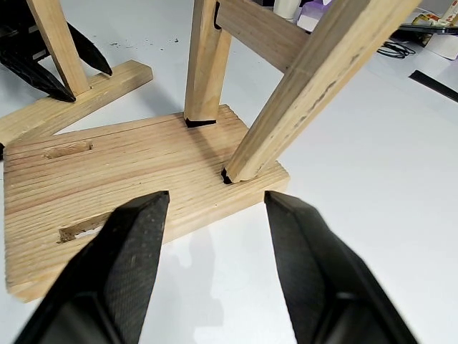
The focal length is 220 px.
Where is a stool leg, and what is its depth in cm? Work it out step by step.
Location: (46, 11)
Edge pixels: (48, 49), (72, 39)
Size in the image = sqrt((72 - 48)**2 + (49 - 39)**2) = 26 px
Actual size ~ 2.4 cm
Depth = focal length * actual size / size in the image = 220 * 2.4 / 26 = 20.3 cm
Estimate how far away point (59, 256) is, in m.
0.135
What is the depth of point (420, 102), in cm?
38.3
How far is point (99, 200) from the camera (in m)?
0.163
